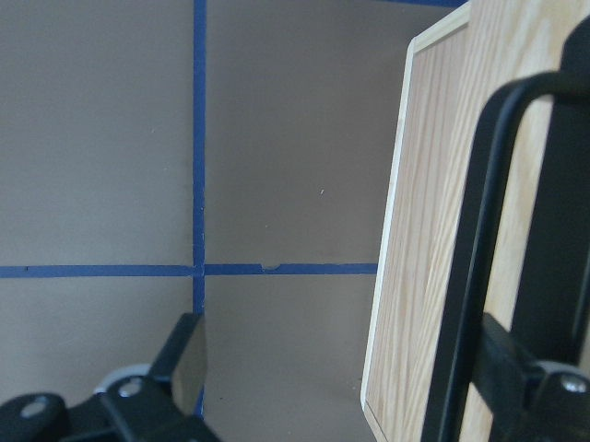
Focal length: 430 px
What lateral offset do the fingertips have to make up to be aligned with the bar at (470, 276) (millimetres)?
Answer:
39 mm to the right
